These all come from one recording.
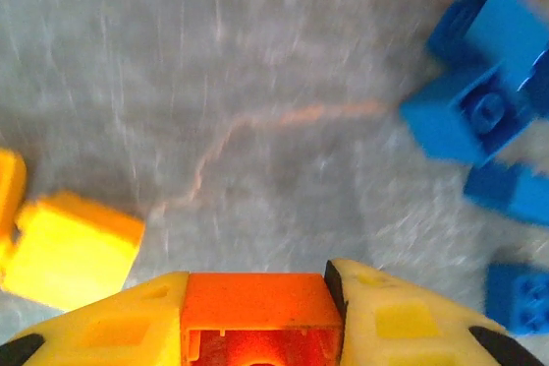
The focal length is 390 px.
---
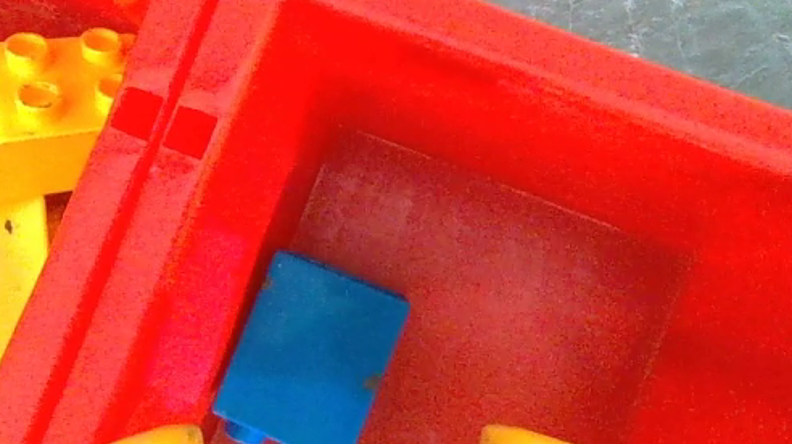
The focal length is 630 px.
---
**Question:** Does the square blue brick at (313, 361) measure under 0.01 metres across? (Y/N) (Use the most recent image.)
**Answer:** N

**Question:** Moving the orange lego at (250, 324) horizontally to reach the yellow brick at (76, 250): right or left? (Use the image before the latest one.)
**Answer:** left

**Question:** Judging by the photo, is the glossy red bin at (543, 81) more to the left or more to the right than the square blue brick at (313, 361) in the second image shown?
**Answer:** right

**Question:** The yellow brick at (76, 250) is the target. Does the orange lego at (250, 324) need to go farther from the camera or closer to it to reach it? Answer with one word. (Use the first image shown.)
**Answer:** farther

